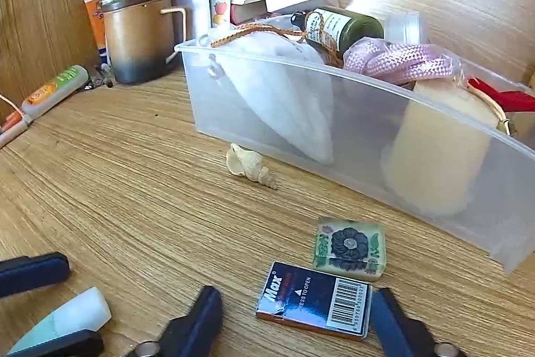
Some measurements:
Knock the seashell into the flower tile at (349, 247): which way does the flower tile at (349, 247) go on camera, right or left? -> right
Which of the image's two halves, right or left, should you print if you want the flower tile at (349, 247) out of the print? -> left
